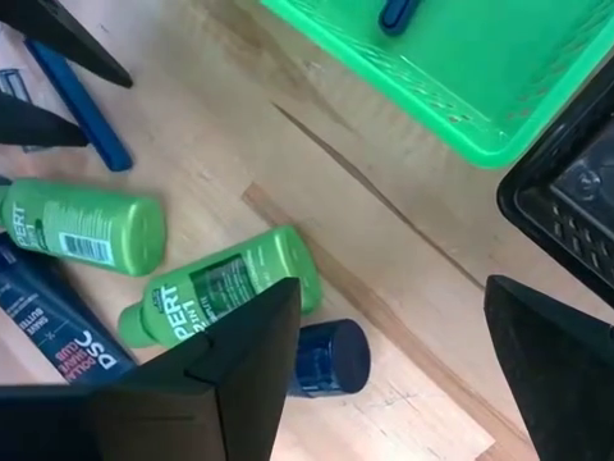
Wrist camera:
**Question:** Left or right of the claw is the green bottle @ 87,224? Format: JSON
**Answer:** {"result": "left"}

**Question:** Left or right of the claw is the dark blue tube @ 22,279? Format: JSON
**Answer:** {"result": "left"}

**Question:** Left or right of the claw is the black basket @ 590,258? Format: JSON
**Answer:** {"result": "right"}

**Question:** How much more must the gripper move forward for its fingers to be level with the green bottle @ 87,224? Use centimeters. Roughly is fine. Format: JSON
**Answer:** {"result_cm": 8}

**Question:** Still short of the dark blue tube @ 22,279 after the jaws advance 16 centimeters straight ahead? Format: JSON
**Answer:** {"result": false}

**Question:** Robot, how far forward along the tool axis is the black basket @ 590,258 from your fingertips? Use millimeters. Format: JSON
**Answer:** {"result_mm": 9}

